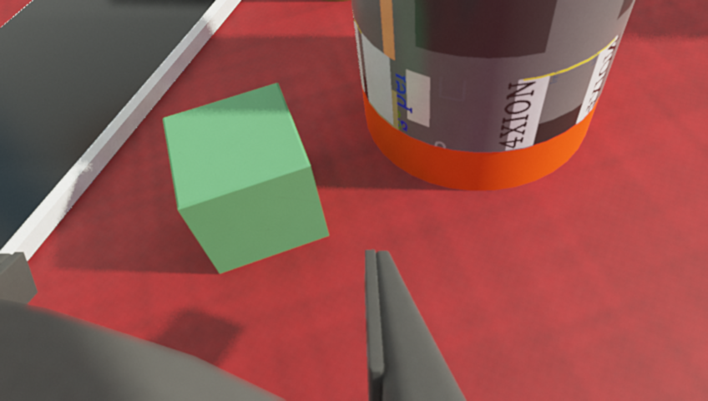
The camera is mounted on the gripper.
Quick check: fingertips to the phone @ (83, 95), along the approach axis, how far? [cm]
roughly 7.8 cm
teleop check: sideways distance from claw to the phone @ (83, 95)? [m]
left: 0.055 m
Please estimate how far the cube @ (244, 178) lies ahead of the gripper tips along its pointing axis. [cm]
roughly 1.9 cm
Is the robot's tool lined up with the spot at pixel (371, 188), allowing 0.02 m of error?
no
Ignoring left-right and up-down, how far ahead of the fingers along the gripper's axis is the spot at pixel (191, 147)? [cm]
roughly 2.8 cm
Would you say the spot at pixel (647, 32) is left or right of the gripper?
right
